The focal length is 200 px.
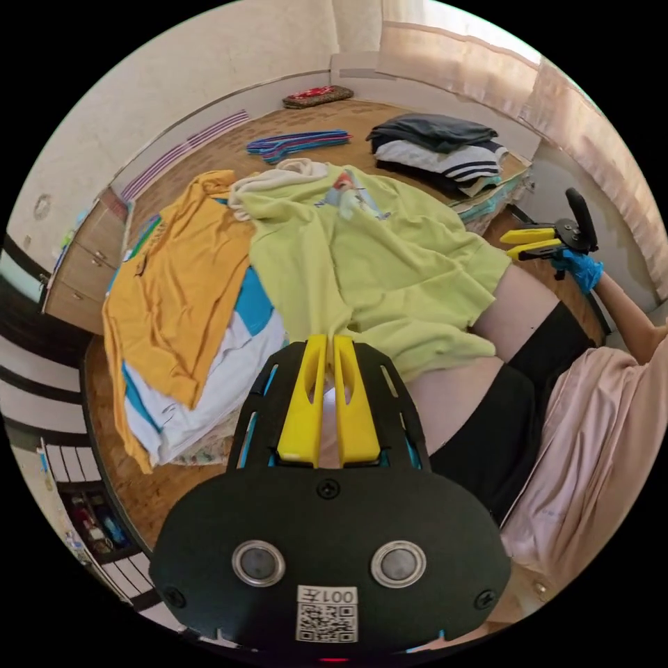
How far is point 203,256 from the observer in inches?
14.81

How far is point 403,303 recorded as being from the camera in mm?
305

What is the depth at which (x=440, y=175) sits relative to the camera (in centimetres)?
39.3

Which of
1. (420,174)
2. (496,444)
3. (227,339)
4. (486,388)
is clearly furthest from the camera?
(420,174)

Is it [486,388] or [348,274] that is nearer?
[486,388]

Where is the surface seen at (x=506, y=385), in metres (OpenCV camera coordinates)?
(0.252, 0.071, 0.220)

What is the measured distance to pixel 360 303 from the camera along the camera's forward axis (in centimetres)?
31.5

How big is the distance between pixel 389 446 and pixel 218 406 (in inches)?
15.55

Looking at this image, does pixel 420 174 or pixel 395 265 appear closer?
pixel 395 265

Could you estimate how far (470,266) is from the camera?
0.32m

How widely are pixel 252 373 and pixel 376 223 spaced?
0.36m

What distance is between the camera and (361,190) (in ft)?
1.32

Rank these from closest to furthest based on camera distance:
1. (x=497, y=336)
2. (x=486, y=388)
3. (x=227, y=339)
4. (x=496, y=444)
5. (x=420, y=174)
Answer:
(x=496, y=444)
(x=486, y=388)
(x=497, y=336)
(x=227, y=339)
(x=420, y=174)

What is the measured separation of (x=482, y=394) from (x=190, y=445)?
24.24 inches

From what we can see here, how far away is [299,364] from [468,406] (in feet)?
0.80

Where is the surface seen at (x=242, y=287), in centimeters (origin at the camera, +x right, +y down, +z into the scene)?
(-19.8, -10.4, 37.3)

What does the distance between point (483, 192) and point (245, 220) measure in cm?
80.5

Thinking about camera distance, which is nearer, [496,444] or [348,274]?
[496,444]

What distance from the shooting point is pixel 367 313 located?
0.32m

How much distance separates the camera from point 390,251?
33.7 centimetres

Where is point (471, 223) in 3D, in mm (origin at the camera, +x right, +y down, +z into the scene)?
(449, -380, 497)

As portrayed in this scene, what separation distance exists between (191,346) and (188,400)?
0.11 meters

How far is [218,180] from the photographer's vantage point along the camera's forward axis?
450 millimetres
